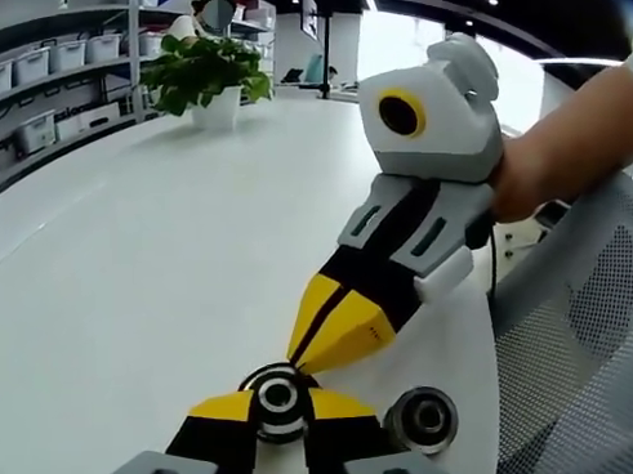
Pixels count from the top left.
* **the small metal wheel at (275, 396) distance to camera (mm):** 118
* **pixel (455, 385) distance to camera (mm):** 147
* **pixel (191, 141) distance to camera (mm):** 601
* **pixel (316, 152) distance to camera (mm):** 527
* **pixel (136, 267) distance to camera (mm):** 211
